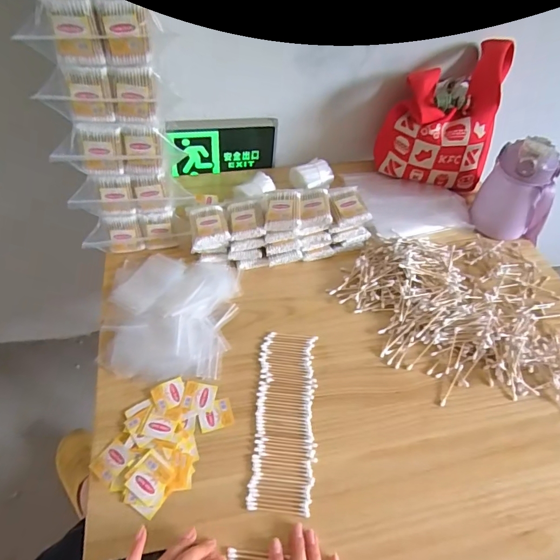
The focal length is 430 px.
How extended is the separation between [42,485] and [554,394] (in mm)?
1064

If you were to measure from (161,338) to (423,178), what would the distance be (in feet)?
1.955

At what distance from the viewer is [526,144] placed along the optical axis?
719mm

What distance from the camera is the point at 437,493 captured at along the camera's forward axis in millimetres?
503

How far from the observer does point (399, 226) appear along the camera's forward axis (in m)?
0.803

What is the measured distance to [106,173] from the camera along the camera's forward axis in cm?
63.5

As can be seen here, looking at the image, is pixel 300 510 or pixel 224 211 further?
pixel 224 211

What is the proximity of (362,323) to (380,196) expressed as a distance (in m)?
0.313

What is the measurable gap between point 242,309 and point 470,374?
34.4 cm

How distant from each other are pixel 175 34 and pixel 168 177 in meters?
0.264

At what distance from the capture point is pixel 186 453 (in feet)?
1.722

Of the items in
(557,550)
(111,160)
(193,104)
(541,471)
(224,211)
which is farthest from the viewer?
(193,104)

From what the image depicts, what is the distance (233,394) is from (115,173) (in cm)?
36.3

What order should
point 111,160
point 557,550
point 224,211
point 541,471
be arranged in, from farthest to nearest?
1. point 224,211
2. point 111,160
3. point 541,471
4. point 557,550

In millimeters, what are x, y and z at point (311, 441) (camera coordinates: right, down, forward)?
(40, 202, 541)

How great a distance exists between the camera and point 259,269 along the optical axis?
0.728 metres

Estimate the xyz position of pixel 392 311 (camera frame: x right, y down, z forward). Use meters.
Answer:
(0.176, 0.049, 0.679)

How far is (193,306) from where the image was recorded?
64.6 cm

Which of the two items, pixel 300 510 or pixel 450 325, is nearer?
pixel 300 510

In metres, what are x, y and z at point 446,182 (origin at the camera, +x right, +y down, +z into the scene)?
(0.334, -0.195, 0.866)

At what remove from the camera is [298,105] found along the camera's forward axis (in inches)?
33.46

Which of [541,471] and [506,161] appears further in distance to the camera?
[506,161]

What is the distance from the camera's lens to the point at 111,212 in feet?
2.233
